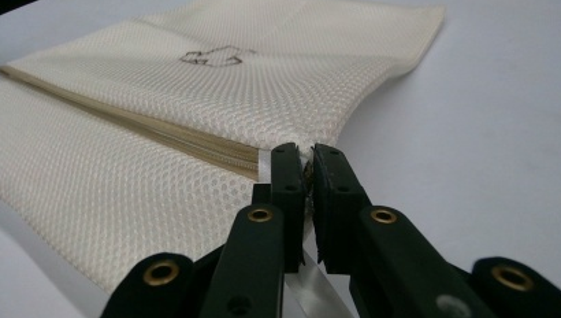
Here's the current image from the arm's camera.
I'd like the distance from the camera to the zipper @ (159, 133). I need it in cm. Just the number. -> 17.5
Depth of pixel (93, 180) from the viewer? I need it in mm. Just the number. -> 163
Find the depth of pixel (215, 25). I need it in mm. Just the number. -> 318
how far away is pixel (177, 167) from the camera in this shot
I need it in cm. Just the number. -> 15.0
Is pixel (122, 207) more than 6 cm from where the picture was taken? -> yes
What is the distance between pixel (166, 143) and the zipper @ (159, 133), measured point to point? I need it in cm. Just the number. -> 1.1
